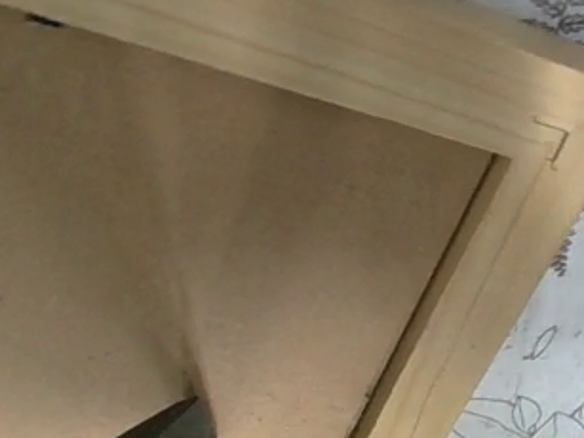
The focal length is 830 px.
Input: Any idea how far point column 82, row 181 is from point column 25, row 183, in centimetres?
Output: That's roughly 0.8 cm.
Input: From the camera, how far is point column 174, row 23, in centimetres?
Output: Looks like 10.8 cm.
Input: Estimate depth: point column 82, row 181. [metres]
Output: 0.126 m, roughly.
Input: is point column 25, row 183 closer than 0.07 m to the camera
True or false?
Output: False.
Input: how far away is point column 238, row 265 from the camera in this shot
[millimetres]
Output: Looks like 135 mm.
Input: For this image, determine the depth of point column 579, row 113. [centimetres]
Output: Depth: 11.4 cm.
